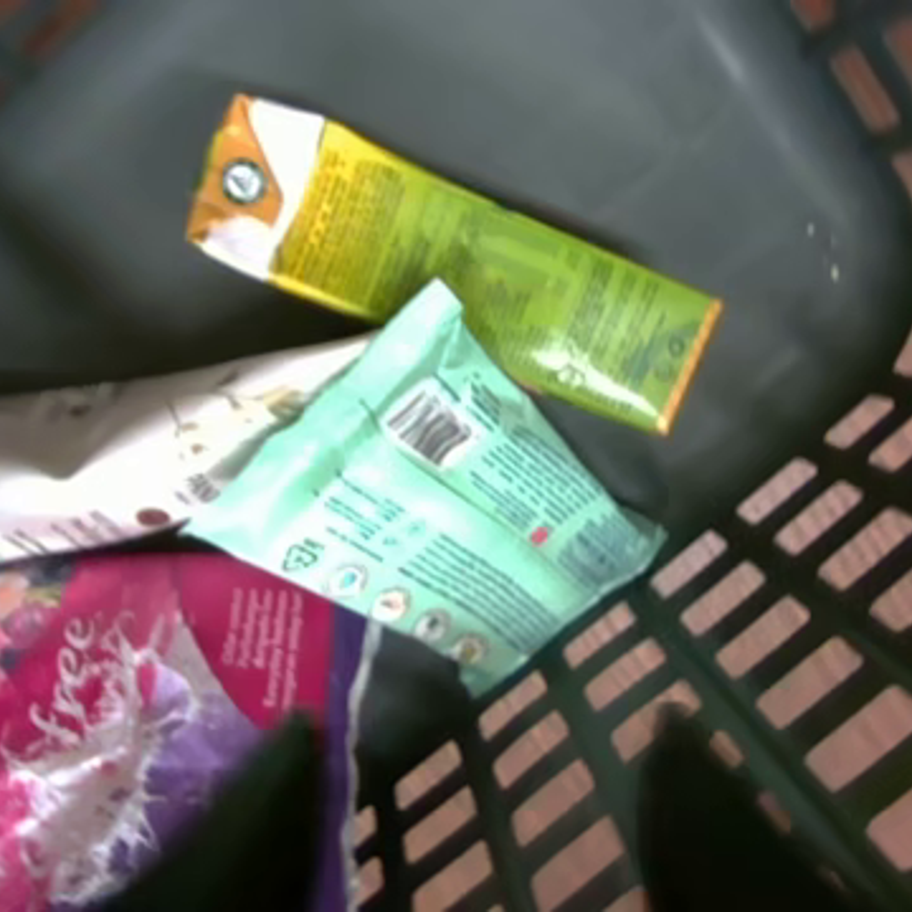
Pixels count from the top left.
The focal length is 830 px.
In the photo, the packet located at [340, 224] is found to the left of the gripper.
Along the tool axis, the packet located at [340, 224] sits beyond the tool tip by 164 mm.
In image space, the end effector points at the packet located at [340, 224] after moving up.
